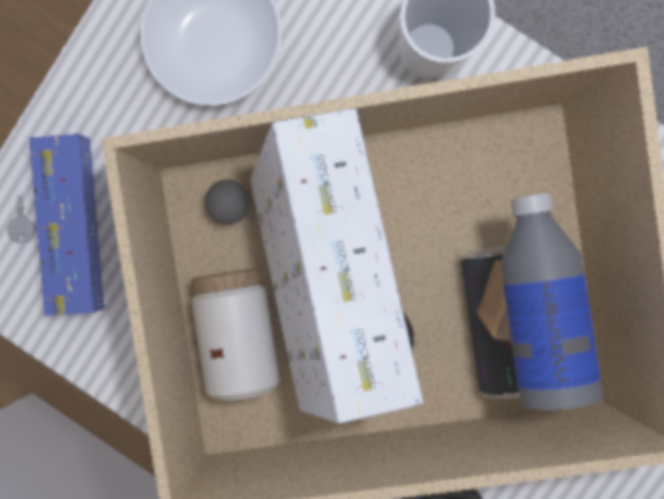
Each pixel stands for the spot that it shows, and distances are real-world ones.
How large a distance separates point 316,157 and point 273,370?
23.7 centimetres

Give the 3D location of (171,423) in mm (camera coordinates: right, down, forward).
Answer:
(-131, 142, 609)

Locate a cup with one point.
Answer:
(443,20)

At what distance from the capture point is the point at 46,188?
27.35 inches

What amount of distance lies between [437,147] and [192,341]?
299mm

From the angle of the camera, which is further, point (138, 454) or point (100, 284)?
point (138, 454)

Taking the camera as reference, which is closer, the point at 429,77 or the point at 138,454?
the point at 429,77

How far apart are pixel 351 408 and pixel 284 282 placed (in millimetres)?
138

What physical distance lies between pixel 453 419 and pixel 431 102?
0.310 m

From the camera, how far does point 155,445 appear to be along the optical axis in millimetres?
567

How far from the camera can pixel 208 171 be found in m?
0.732

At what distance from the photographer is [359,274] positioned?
524mm

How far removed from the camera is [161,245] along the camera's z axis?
0.681m

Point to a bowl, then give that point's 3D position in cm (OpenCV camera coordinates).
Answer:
(210,32), at (-11.7, -20.7, 73.0)

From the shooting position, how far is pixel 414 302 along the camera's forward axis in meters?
0.737

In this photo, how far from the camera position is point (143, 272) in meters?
0.597

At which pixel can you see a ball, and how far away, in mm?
[226, 202], 690 mm

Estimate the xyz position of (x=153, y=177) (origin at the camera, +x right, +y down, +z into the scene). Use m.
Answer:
(-0.164, -0.067, 0.694)

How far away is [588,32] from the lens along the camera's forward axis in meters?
1.061
